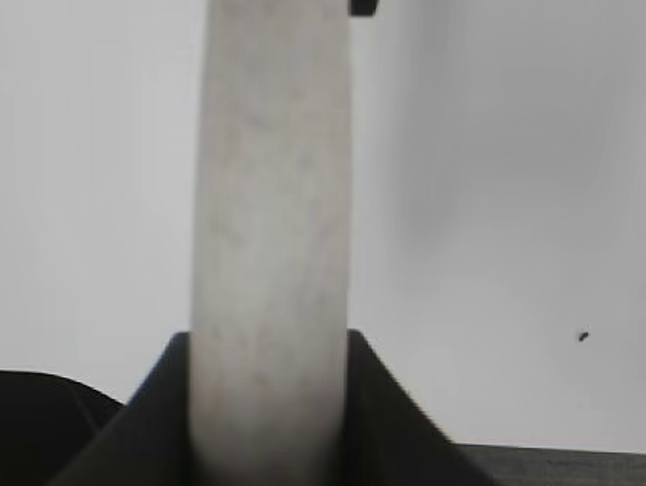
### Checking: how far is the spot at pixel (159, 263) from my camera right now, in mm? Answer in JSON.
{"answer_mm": 259}

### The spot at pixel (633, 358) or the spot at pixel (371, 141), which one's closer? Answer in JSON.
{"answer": "spot at pixel (371, 141)"}

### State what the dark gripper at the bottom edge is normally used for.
It is used for grasping and holding objects.

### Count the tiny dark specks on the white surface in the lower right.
One speck

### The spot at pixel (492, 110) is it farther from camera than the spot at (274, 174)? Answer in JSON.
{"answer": true}

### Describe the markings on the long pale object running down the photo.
Faint, blurry mottled spots

